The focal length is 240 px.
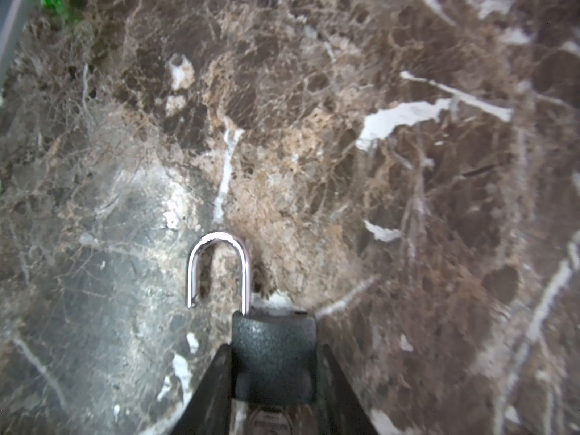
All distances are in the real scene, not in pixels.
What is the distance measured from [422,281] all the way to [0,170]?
195mm

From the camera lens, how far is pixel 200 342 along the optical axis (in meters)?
0.101

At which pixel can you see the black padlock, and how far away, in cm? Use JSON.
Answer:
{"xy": [274, 368], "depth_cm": 8.6}

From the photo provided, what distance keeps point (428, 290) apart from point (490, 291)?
2.8 centimetres

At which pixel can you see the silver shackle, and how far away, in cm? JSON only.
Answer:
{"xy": [247, 270], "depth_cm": 9.9}

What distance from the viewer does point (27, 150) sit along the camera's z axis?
102mm

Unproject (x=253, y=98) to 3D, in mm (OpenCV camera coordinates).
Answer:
(-17, -53, 114)

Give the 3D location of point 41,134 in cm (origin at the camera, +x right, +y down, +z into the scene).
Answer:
(-11.4, -3.6, 10.3)

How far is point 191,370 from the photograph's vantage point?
0.327 ft

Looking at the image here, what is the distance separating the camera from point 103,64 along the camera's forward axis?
0.357 feet

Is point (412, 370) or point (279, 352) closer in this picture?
point (279, 352)

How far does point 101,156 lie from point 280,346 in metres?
0.109

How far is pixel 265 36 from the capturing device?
0.118m

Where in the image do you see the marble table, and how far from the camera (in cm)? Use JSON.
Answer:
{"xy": [415, 225], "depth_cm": 11.6}

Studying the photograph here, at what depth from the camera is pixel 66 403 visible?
9.4 centimetres

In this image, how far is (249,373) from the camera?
0.087m

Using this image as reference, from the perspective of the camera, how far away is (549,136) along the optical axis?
127 mm

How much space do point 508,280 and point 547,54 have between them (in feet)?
0.353

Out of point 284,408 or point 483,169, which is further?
point 483,169

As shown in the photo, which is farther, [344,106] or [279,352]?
[344,106]
